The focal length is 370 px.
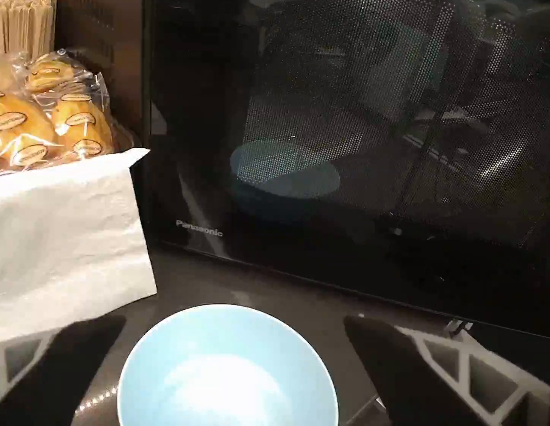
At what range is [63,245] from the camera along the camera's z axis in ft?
0.73

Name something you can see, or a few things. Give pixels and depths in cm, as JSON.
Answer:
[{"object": "paper napkin", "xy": [4, 250], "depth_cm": 19.7}]

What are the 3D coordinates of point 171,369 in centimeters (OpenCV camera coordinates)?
(-6.5, 10.0, 22.5)

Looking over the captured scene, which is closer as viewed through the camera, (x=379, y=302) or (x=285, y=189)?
(x=285, y=189)

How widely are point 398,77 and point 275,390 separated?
22.9cm

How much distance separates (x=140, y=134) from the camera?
27.2 cm

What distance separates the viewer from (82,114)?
0.27 meters

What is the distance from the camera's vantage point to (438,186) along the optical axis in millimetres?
299

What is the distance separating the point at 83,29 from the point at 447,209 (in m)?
0.36

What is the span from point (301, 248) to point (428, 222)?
4.29 inches

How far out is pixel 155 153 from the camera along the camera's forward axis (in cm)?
27.0

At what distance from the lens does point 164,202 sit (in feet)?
0.96

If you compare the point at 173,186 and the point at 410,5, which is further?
the point at 173,186

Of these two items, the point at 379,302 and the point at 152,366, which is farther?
the point at 379,302

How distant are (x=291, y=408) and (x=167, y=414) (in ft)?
0.25

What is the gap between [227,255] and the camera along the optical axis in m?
0.33

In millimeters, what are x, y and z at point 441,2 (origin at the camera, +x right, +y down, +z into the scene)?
(108, -134, 227)

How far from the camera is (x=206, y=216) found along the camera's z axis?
31.1 cm
